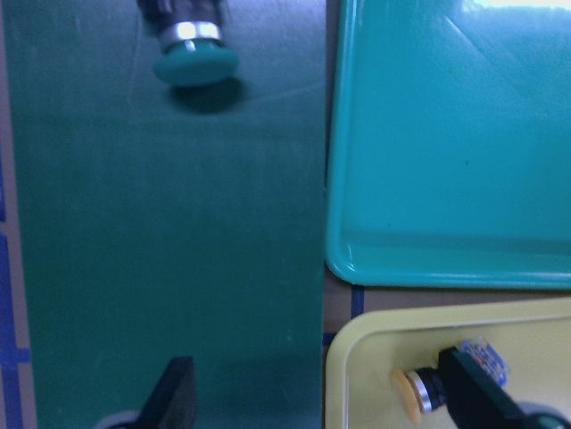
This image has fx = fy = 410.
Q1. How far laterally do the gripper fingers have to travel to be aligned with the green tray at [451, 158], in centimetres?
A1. 10.7 cm to the right.

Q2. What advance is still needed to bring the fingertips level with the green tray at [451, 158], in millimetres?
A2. About 151 mm, forward only.

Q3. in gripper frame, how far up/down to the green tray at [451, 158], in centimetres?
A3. Go 8.6 cm up.

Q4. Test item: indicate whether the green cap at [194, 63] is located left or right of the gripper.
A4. Left!

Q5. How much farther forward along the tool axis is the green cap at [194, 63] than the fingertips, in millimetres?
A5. Around 40 mm forward.

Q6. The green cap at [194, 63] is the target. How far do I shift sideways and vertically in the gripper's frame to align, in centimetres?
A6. The gripper should go 5.4 cm to the left and 12.5 cm up.

